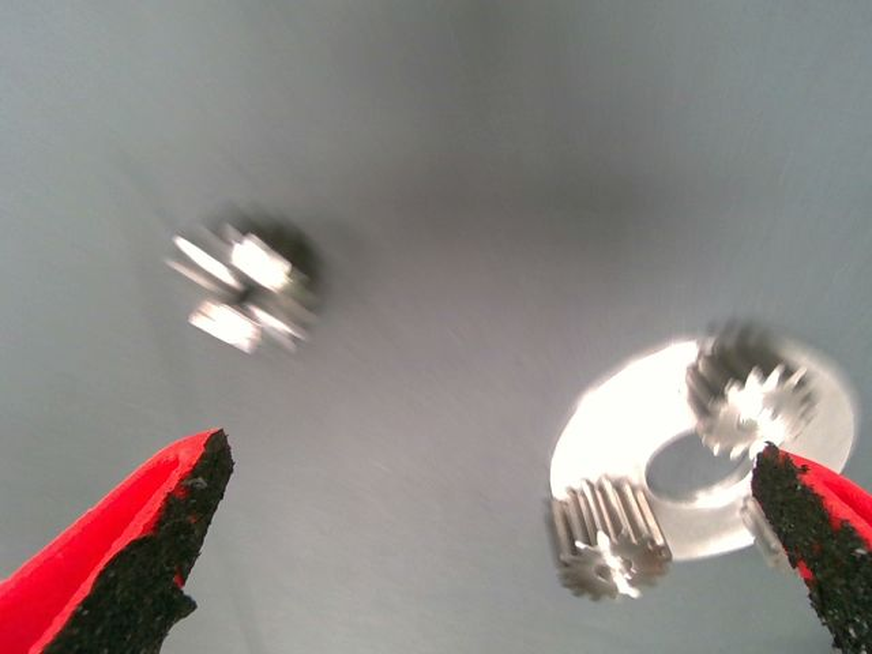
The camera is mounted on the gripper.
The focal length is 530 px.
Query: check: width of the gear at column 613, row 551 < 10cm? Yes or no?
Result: Yes
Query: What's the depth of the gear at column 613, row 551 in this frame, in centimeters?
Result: 23.3
